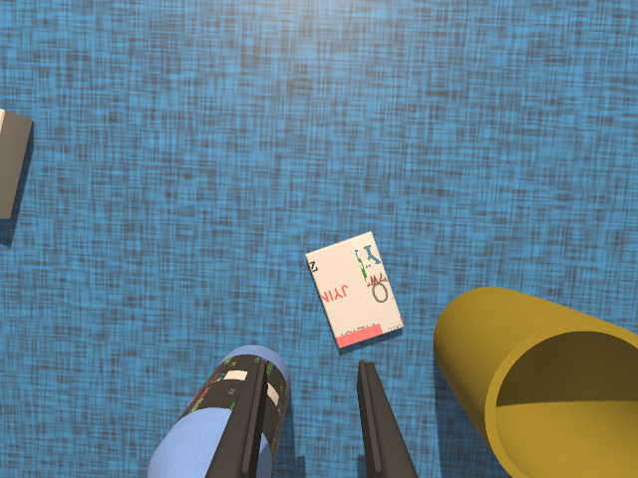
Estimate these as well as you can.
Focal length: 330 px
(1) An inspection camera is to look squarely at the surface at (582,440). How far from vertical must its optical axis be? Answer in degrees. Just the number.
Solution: 89
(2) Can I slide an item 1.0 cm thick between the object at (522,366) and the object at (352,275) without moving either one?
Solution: yep
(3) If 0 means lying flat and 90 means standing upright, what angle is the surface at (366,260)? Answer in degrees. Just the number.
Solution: 0
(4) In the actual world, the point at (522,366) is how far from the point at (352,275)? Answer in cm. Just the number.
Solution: 12.5
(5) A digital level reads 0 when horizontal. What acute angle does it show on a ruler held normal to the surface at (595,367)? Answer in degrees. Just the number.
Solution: 2
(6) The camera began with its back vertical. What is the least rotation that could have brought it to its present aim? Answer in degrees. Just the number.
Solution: 86
